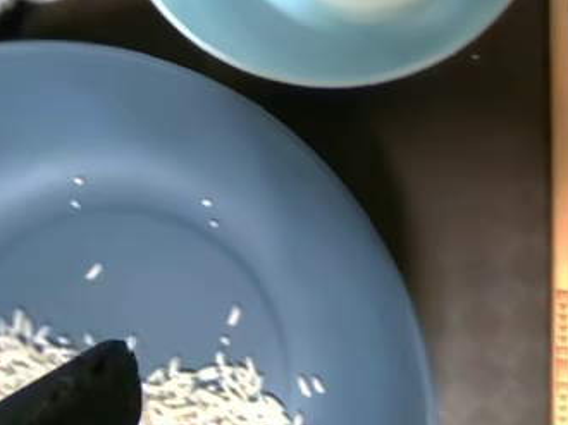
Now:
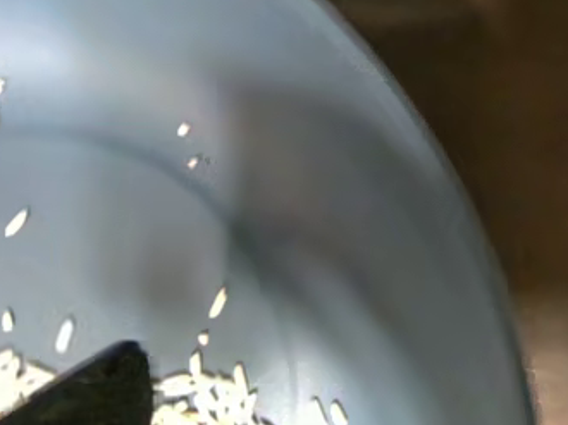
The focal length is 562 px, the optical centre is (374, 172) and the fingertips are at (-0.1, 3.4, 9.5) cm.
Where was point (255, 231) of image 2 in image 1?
[257, 267]
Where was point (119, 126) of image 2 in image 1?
[163, 202]
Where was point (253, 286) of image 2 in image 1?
[258, 303]
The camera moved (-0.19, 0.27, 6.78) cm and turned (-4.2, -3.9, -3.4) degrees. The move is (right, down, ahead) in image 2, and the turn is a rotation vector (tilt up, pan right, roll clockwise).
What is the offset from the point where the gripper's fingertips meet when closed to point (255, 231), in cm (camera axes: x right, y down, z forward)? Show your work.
Match in image 1: (257, 267)
Lens distortion: small
Corrected for the turn = (257, 267) rotated by (4.2, 3.9, 3.4) degrees = (293, 218)
Shift in x = 293 − 255 = 38 px
Pixels from centre = 293 − 374 = -81 px
Depth = (focal length × move right − pixels from centre × move ahead) ÷ shift = (562 × (-0.19) − (-81) × 6.78) ÷ 38 = (-106.78 − (-549.18)) ÷ 38 = 442.4 ÷ 38 = 11.6 cm
Right of the camera = (x − centre x) × depth ÷ focal length = (255 − 374) × 11.6 ÷ 562 = -2.5 cm
Down from the camera = (y − centre y) × depth ÷ focal length = (231 − 172) × 11.6 ÷ 562 = 1.2 cm
Offset = (right, down, depth) − fingertips = (-2.5, 1.2, 11.6) − (-0.1, 3.4, 9.5) = (-2.4, -2.2, 2.1) cm
Would closing now pinch that exact spot? no
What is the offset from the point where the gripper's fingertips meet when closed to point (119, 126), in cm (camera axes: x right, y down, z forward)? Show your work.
Match in image 1: (163, 202)
Lens distortion: small
Corrected for the turn = (163, 202) rotated by (4.2, 3.9, 3.4) degrees = (206, 149)
Shift in x = 206 − 119 = 87 px
Pixels from centre = 206 − 374 = -168 px
Depth = (focal length × move right − pixels from centre × move ahead) ÷ shift = (562 × (-0.19) − (-168) × 6.78) ÷ 87 = (-106.78 − (-1139.04)) ÷ 87 = 1032.26 ÷ 87 = 11.9 cm
Right of the camera = (x − centre x) × depth ÷ focal length = (119 − 374) × 11.9 ÷ 562 = -5.4 cm
Down from the camera = (y − centre y) × depth ÷ focal length = (126 − 172) × 11.9 ÷ 562 = -1.0 cm
Offset = (right, down, depth) − fingertips = (-5.4, -1.0, 11.9) − (-0.1, 3.4, 9.5) = (-5.3, -4.4, 2.4) cm
Would closing now pinch that exact spot? no
